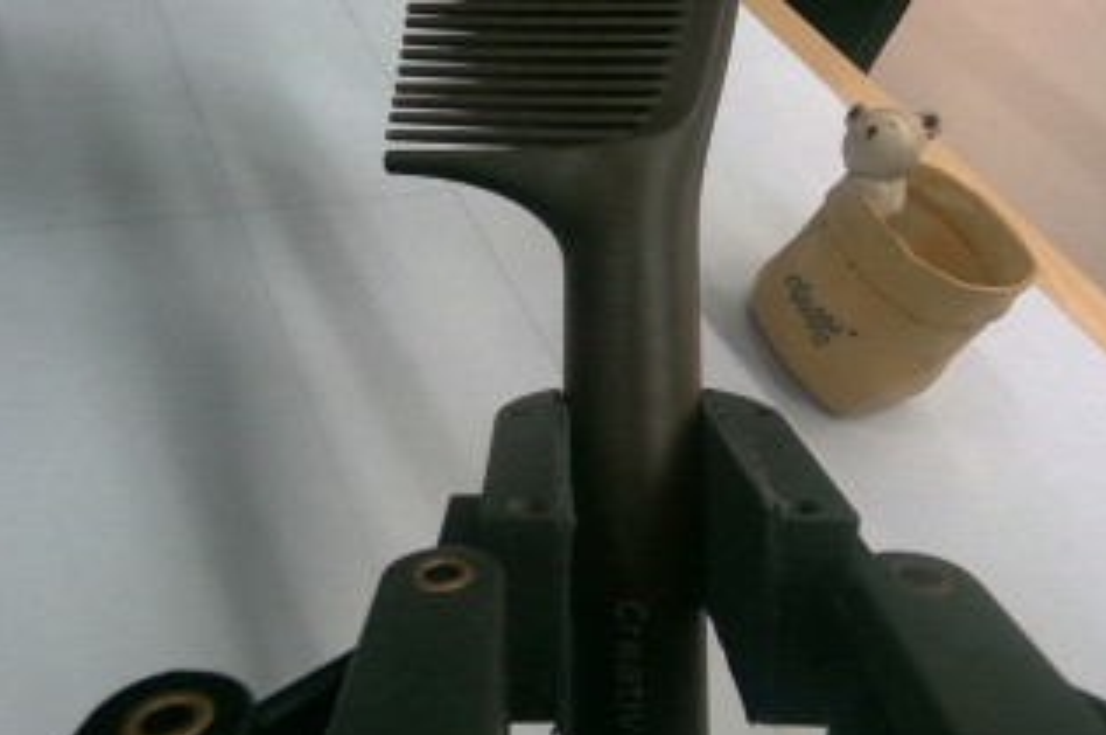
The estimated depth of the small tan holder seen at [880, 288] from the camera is 10.7 inches.
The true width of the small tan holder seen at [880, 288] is 3.9 inches.
